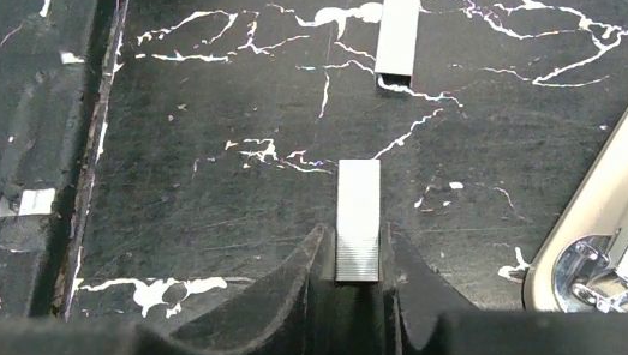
Query: please estimate depth for the spot at (214, 120)
Measure in mm.
Result: ~176 mm
Query: Find the real distance, not the image one, between the spot at (424, 61) and the spot at (281, 70). Measure in mm.
Result: ~49 mm
Query: quick q: the spot at (425, 92) under 100 mm from the cam? True or false?
Result: false
Query: Depth to the spot at (400, 70), please. Measure in mm.
Result: ~166 mm
